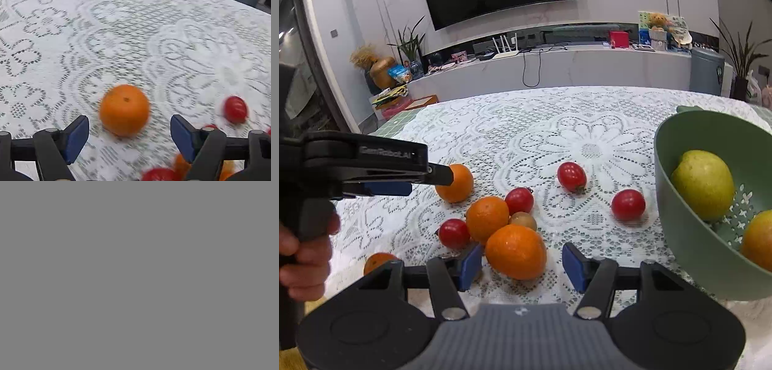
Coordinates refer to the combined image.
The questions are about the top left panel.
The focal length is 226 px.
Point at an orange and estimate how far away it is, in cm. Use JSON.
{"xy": [124, 110], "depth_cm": 18.8}
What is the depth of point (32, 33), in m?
0.272
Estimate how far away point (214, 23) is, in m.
0.400
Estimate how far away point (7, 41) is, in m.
0.252
